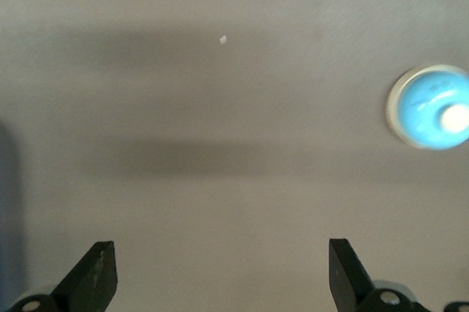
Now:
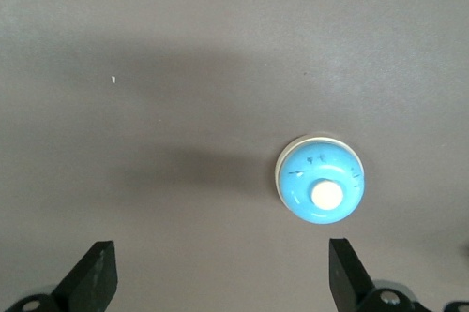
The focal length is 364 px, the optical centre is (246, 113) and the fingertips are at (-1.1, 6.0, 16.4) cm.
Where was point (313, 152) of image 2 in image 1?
[431, 82]
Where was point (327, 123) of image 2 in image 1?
[434, 53]
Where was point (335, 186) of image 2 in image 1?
[464, 108]
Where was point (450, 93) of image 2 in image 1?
out of view
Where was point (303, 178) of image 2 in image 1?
[428, 107]
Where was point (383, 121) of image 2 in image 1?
out of view
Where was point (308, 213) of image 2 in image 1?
[436, 138]
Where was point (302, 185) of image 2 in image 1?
[429, 113]
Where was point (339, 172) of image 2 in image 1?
[464, 95]
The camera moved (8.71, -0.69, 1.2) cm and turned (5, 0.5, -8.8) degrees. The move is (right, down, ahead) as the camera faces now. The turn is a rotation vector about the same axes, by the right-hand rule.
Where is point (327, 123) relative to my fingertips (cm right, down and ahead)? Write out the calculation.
Same point in image 1: (434, 53)
Lens distortion: small
Without the rotation = (434, 53) rotated by (-5, -0.5, 8.8) degrees = (433, 114)
Parallax in x = 433 − 327 = 106 px
Pixels from centre = 433 − 246 = 187 px
Depth = (focal length × move right − pixels from centre × move ahead) / parallax = (364 × 8.71 − 187 × 1.2) / 106 = (3170.44 − 224.4) / 106 = 2946.04 / 106 = 27.8 cm
Right of the camera = (x − centre x) × depth / focal length = (327 − 246) × 27.8 / 364 = 6.2 cm
Down from the camera = (y − centre y) × depth / focal length = (123 − 113) × 27.8 / 364 = 0.8 cm
From the fingertips = (right, down, depth) − fingertips = (6.2, 0.8, 27.8) − (-1.1, 6.0, 16.4) = (7.3, -5.2, 11.4) cm
Between the fingers? no
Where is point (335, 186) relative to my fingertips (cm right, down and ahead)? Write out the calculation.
Same point in image 1: (464, 108)
Lens distortion: small
Without the rotation = (464, 108) rotated by (-5, -0.5, 8.8) degrees = (457, 173)
Parallax in x = 457 − 335 = 122 px
Pixels from centre = 457 − 246 = 211 px
Depth = (focal length × move right − pixels from centre × move ahead) / parallax = (364 × 8.71 − 211 × 1.2) / 122 = (3170.44 − 253.2) / 122 = 2917.24 / 122 = 23.9 cm
Right of the camera = (x − centre x) × depth / focal length = (335 − 246) × 23.9 / 364 = 5.8 cm
Down from the camera = (y − centre y) × depth / focal length = (186 − 113) × 23.9 / 364 = 4.8 cm
From the fingertips = (right, down, depth) − fingertips = (5.8, 4.8, 23.9) − (-1.1, 6.0, 16.4) = (6.9, -1.2, 7.5) cm
Between the fingers? no
